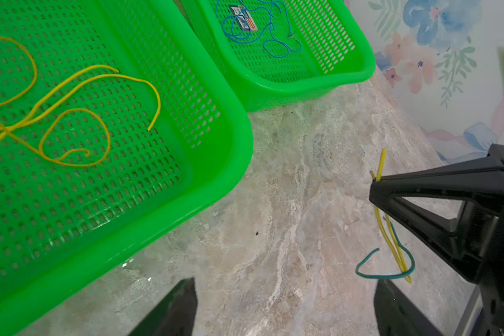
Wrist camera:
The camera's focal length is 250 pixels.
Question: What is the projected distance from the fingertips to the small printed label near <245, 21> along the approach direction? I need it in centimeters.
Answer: 42.3 centimeters

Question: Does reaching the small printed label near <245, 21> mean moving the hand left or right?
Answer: Left

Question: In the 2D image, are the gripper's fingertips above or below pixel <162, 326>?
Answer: Above

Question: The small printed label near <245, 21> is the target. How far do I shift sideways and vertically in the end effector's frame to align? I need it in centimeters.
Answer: Left: 7.2 centimeters, up: 6.7 centimeters

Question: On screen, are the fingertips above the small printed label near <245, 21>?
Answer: No

